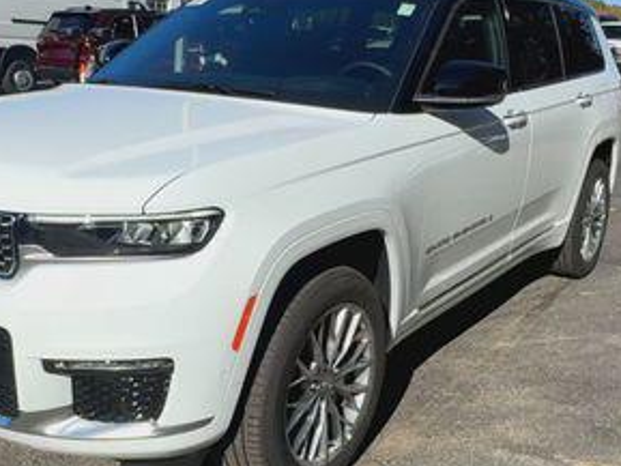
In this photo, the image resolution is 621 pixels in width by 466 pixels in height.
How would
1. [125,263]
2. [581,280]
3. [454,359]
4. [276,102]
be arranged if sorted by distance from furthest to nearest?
[581,280] > [454,359] > [276,102] > [125,263]

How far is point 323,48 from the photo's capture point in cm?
371

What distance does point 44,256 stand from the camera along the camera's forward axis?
236cm

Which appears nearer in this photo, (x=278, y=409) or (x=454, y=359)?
(x=278, y=409)

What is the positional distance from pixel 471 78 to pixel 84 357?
1.80 metres

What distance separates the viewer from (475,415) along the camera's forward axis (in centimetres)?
379

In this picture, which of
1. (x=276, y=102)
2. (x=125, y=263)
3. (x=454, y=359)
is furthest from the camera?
(x=454, y=359)

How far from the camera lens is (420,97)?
341cm

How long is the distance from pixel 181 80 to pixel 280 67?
1.42ft

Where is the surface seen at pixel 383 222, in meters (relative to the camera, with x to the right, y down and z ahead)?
(0.24, -0.04, 3.08)

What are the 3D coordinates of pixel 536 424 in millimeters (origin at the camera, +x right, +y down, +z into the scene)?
(909, 779, 3743)

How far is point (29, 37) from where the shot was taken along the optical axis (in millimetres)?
17448

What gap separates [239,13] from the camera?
13.6 feet

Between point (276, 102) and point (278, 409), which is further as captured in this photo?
point (276, 102)

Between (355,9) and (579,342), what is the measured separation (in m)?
2.11

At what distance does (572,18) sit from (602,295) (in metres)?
1.66

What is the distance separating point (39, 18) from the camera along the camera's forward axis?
58.4ft

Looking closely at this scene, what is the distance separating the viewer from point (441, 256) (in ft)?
11.8

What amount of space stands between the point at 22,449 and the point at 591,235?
13.0 ft

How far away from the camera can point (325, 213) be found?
9.05ft

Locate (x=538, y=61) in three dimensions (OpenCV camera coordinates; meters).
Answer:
(1.15, -0.88, 4.71)

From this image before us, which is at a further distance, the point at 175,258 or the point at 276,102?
the point at 276,102

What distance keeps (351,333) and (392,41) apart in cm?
125
